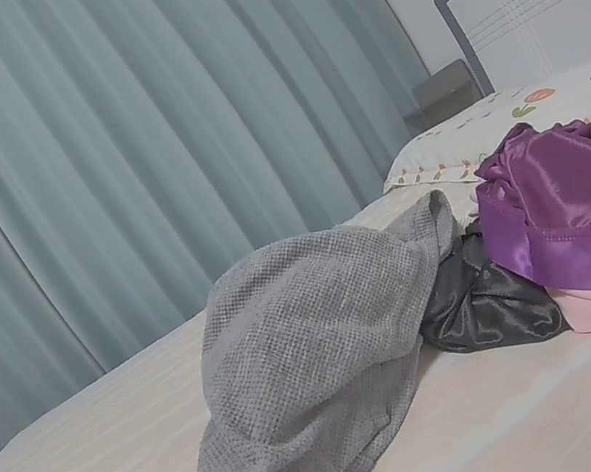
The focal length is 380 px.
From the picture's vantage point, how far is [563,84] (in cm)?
53.4

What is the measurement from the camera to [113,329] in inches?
52.09

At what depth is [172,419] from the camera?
399 millimetres

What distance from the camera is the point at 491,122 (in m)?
0.597

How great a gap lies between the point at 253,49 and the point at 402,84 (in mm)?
575

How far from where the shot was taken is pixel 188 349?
69.6 cm

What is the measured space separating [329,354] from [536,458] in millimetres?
120

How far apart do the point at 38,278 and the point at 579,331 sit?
5.268ft

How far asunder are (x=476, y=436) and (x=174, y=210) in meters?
1.299

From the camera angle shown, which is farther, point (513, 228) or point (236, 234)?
point (236, 234)

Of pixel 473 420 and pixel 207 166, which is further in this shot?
pixel 207 166

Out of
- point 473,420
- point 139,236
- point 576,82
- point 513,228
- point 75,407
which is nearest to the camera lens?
point 473,420

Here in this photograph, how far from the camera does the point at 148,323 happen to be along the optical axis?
133.6 cm

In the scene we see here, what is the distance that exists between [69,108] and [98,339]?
889 millimetres

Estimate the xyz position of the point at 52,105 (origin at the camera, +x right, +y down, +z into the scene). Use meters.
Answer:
(-0.881, -0.533, 1.258)

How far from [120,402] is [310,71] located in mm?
1265

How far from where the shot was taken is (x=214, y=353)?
0.229 m

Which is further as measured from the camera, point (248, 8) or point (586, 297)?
point (248, 8)

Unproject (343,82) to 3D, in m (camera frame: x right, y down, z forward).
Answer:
(0.182, -0.586, 1.432)

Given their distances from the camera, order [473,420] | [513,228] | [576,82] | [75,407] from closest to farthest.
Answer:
[473,420] < [513,228] < [576,82] < [75,407]

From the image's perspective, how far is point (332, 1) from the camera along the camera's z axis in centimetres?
139.1

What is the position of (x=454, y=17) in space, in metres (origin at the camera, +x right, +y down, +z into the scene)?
(0.488, -0.701, 1.101)

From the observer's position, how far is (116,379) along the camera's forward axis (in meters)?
0.840
